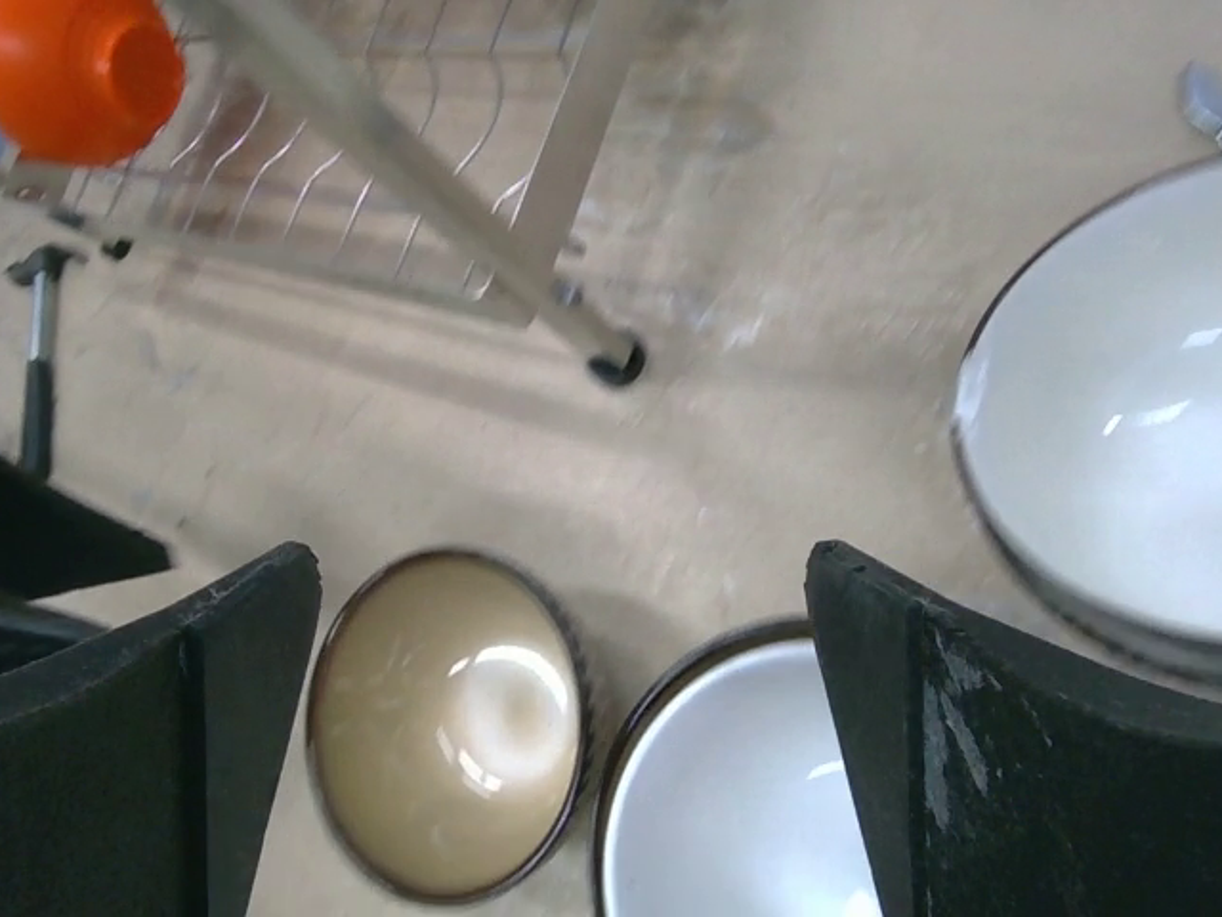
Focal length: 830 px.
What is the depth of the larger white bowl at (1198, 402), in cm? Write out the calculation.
Real size: about 11.1 cm
Opposite edges: (1158, 178), (1158, 667)
Size in the image = 667 - 178 = 489 px
Distance from the camera = focal length * real size / size in the image = 830 * 11.1 / 489 = 18.8 cm
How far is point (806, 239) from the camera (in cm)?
30.9
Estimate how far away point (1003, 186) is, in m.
0.280
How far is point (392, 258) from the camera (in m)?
0.411
